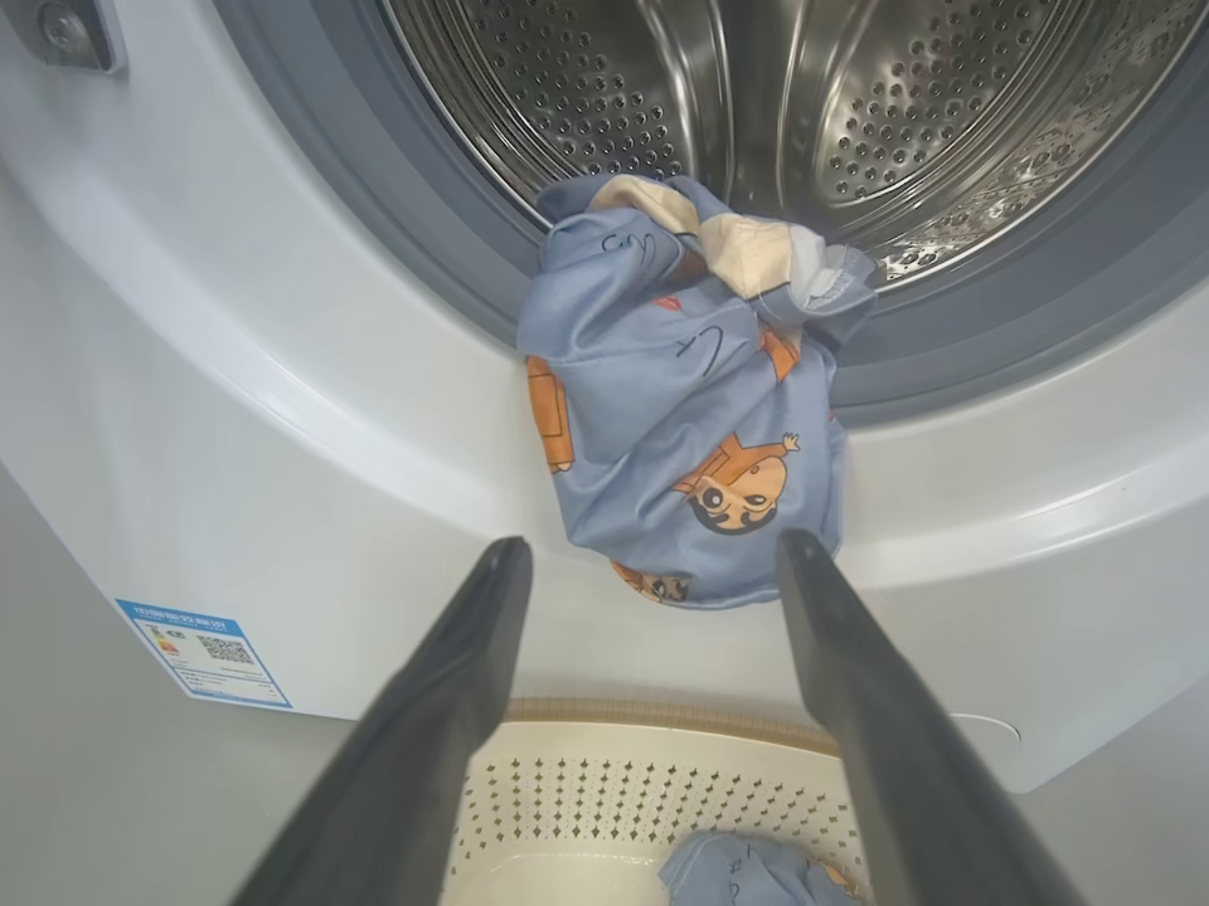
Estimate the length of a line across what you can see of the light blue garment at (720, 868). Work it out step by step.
Physical size ~ 9.1 cm
Edge pixels: (661, 868), (823, 868)
Size in the image = 823 - 661 = 162 px
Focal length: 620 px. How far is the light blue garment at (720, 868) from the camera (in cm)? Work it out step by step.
Distance = focal length * physical size / size in the image = 620 * 9.1 / 162 = 34.8 cm
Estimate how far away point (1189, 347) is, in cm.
21.1
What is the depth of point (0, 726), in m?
0.357
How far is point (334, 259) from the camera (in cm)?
19.6
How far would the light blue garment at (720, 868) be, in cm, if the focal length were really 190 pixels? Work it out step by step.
Distance = focal length * physical size / size in the image = 190 * 9.1 / 162 = 10.7 cm
